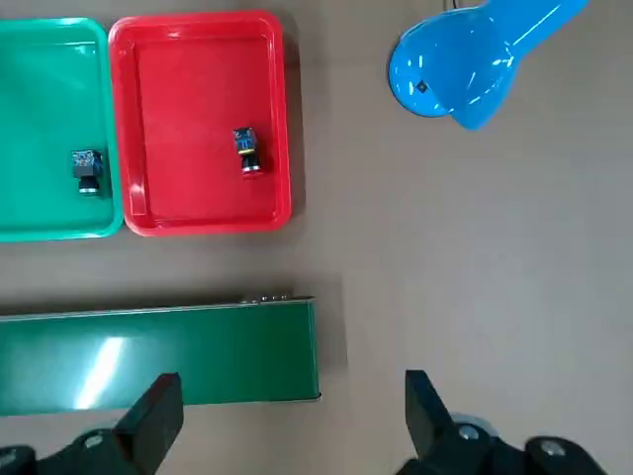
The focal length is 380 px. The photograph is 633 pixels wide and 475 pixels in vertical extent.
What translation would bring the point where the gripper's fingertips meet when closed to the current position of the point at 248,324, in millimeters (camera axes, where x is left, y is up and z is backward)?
(95, -73, -420)

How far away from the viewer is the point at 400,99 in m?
0.606

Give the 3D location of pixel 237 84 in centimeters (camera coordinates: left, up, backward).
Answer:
(12.7, 24.6, -60.8)

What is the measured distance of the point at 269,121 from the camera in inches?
24.11

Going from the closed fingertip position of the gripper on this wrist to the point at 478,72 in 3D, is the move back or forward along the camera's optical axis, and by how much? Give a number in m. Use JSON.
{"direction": "forward", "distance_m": 0.160}

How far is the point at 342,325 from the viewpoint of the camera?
0.645 m

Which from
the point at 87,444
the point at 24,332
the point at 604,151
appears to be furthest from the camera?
the point at 604,151

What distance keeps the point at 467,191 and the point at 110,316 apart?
59.3 cm

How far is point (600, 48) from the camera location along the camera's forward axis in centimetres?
60.5

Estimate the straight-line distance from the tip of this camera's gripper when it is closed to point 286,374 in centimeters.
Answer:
45.3

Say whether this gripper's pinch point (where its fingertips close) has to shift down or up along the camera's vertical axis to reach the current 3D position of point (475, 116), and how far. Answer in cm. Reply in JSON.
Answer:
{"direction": "up", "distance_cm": 16.0}

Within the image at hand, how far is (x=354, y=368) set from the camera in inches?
25.67

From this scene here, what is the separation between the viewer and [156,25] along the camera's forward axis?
0.571 meters

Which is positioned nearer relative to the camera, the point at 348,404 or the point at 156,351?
the point at 156,351

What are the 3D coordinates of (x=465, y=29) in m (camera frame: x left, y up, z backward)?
(-0.121, 0.172, -0.312)

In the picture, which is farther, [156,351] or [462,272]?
[462,272]

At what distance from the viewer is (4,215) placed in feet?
2.054

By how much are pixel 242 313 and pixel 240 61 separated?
393 millimetres

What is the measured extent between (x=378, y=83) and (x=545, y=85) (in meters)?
0.269

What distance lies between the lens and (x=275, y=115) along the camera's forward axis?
1.958ft

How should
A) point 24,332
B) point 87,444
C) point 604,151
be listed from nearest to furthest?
1. point 87,444
2. point 24,332
3. point 604,151

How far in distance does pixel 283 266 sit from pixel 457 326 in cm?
31.0

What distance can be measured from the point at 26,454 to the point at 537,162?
705 millimetres

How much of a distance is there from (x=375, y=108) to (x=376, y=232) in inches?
7.85

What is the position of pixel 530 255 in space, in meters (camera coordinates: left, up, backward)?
(-0.355, -0.028, -0.636)

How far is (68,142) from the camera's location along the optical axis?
615 mm
